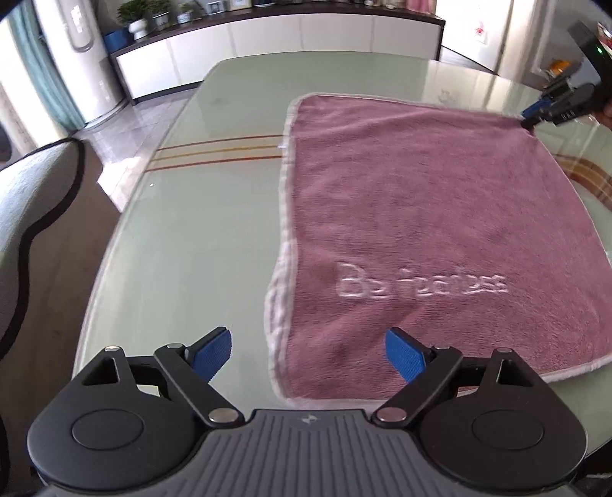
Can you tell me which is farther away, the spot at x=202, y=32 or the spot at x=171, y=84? The spot at x=171, y=84
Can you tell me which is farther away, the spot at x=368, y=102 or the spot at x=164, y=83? The spot at x=164, y=83
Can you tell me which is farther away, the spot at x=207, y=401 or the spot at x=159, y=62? The spot at x=159, y=62
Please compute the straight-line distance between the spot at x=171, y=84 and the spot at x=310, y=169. 1.9 metres
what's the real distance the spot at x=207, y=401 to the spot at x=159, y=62 2.1 metres
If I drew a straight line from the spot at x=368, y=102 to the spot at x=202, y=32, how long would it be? 1.6 metres
